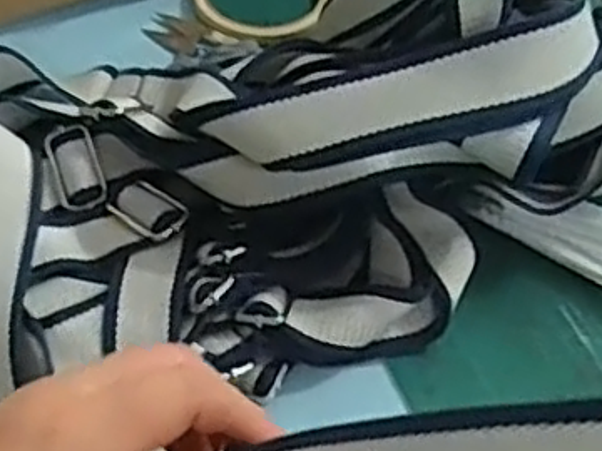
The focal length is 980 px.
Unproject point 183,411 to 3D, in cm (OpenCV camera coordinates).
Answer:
(-3.6, 5.6, 29.8)

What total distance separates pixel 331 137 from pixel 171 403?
0.179 m

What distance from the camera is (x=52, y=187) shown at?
511 mm

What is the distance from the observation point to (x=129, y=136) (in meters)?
0.506

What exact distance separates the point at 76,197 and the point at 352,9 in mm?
192

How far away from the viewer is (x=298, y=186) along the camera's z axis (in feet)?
1.501

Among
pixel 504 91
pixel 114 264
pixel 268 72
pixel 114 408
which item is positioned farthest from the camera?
pixel 268 72

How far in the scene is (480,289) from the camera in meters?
0.507

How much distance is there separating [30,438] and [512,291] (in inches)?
11.83

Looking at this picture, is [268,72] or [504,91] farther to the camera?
[268,72]

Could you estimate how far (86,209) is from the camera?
0.509 metres

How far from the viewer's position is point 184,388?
30.0cm

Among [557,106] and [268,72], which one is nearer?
[557,106]

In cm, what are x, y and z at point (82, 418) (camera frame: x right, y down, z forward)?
(-6.4, 5.6, 28.5)

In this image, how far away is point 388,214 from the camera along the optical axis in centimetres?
49.7

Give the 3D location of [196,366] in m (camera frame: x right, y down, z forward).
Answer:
(-0.033, 0.044, 0.310)

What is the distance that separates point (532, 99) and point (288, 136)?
0.107 metres

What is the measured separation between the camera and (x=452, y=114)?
435 millimetres

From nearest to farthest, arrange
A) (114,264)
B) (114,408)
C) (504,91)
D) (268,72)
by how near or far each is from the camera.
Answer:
(114,408) → (504,91) → (114,264) → (268,72)

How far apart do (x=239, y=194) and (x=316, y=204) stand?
45mm

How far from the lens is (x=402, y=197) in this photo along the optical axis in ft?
1.637

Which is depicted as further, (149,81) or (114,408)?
(149,81)

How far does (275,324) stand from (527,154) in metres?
0.136
